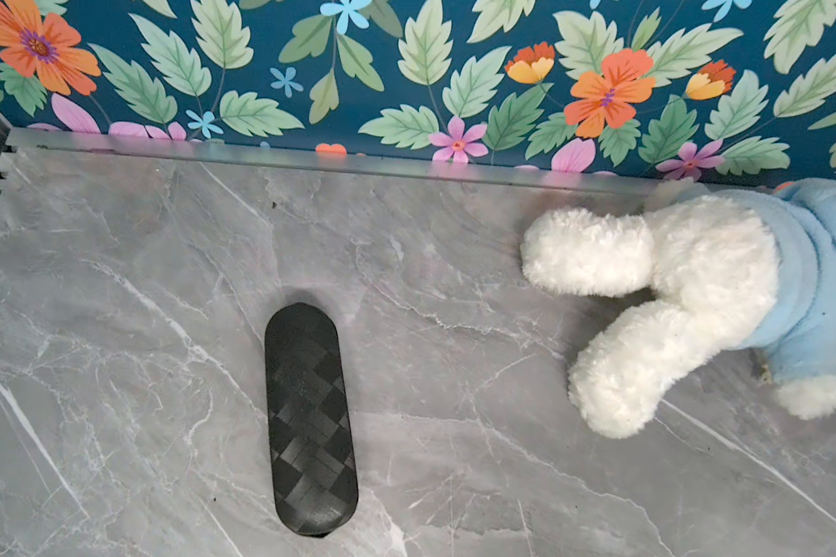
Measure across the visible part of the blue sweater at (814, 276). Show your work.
True span ≈ 13.7 cm
Opposite edges: (811, 179), (819, 375)
Apparent span = √((819 - 811)² + (375 - 179)²) = 196 px
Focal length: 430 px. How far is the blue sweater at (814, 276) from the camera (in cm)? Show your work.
Depth = focal length · true span / apparent span = 430 · 13.7 / 196 = 30.1 cm
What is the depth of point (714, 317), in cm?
31.5
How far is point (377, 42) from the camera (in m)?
0.342
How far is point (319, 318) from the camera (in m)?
0.350
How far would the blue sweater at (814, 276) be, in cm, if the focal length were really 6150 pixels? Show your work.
Depth = focal length · true span / apparent span = 6150 · 13.7 / 196 = 429.9 cm
